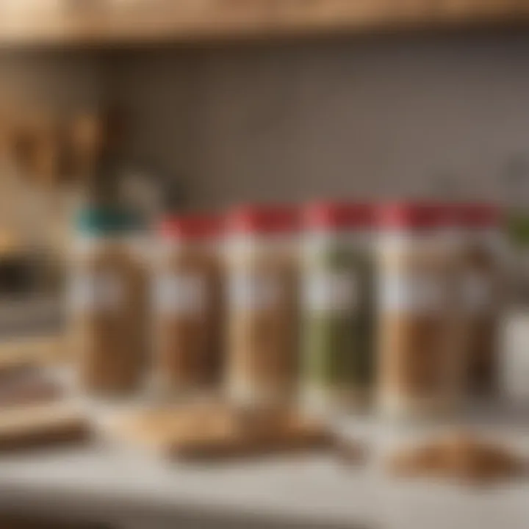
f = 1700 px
<question>What distance is the jar filled with grain located at <416, 311> from the camera at in m? Use a full sentence.</question>
<answer>From the viewpoint of this photo, the jar filled with grain located at <416, 311> is 1.21 m away.</answer>
<question>Would you mind estimating how wide the jar with green contents located at <336, 306> is in m? Use a full sentence.</question>
<answer>The breadth of the jar with green contents located at <336, 306> is about 0.05 m.</answer>
<question>Whats the length of the jar with green contents located at <336, 306>
Use m. Use a full sentence.</question>
<answer>The physical length of the jar with green contents located at <336, 306> comes to roughly 0.15 m.</answer>
